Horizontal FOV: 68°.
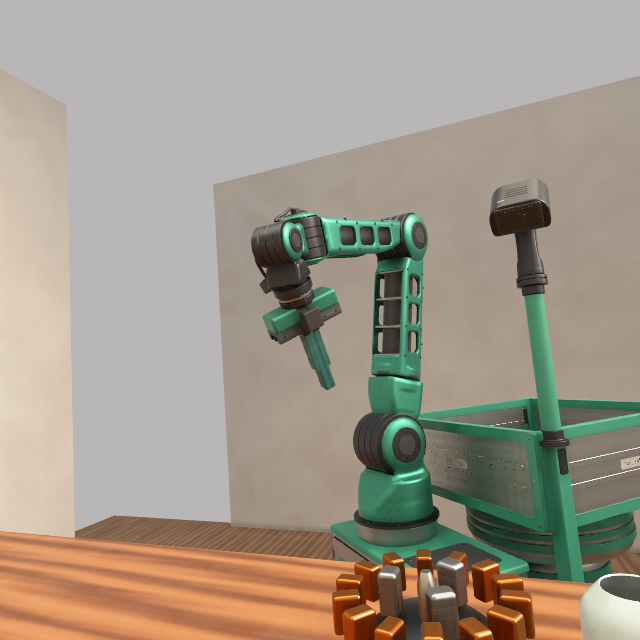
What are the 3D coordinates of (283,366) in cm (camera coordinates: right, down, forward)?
(-27.1, 34.6, 355.3)

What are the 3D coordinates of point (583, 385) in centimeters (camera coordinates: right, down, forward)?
(154.1, 38.3, 279.4)

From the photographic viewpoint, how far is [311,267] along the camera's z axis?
351.9 cm

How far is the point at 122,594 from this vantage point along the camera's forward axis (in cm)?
56.8

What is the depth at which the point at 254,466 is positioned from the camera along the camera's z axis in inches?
141.32

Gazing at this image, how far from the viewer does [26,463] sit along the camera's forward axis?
7.094 ft

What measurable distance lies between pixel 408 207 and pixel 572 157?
1.021 meters

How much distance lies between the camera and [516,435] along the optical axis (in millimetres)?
860

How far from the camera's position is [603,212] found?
2.814 metres

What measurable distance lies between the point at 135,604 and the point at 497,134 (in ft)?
10.657

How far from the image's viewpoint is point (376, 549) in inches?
36.84

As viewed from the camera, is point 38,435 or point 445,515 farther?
point 445,515

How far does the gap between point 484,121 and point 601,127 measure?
67.7 cm

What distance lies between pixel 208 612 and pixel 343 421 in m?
2.877

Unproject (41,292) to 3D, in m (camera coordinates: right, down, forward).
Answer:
(-1.354, -0.134, 2.323)

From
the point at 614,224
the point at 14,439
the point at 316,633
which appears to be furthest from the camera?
the point at 614,224

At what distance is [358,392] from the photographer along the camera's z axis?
10.880 ft

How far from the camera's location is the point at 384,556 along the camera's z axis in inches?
17.22

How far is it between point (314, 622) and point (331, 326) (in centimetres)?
296.6

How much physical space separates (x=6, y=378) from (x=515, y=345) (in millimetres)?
2729

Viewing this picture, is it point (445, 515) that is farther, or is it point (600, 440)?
point (445, 515)

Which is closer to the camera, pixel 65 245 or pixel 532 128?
pixel 65 245

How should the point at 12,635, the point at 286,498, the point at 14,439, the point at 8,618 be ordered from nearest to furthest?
the point at 12,635
the point at 8,618
the point at 14,439
the point at 286,498
